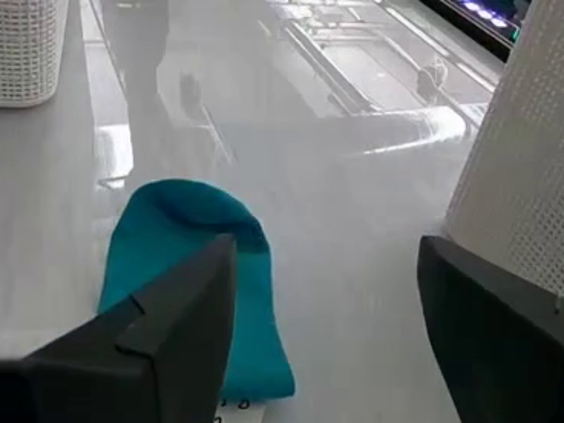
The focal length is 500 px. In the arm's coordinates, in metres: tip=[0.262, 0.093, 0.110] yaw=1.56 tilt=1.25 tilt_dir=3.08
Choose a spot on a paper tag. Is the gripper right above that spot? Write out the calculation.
Paper tag: at (238, 416)
Where the gripper would land: below the picture
Error right in the picture ≈ -0.010 m
Error up in the picture ≈ 0.020 m
Picture right, in the arm's axes = (cos(yaw), sin(yaw)) = (cos(1.56), sin(1.56)) = (0.011, 1.000)
Picture up, in the arm's axes = (-sin(yaw), cos(yaw)) = (-1.000, 0.011)
Move = error right * picture right + error up * picture up = -0.010 * (0.011, 1.000) + 0.020 * (-1.000, 0.011) = (-0.020, -0.010) m
Target = tip + move = (0.262, 0.093) + (-0.020, -0.010) = (0.242, 0.083) m
Distance to move = sqrt((-0.020)^2 + (-0.010)^2) = 0.022 m
Lined up (within 0.02 m)? 0.022 >= 0.02, so no
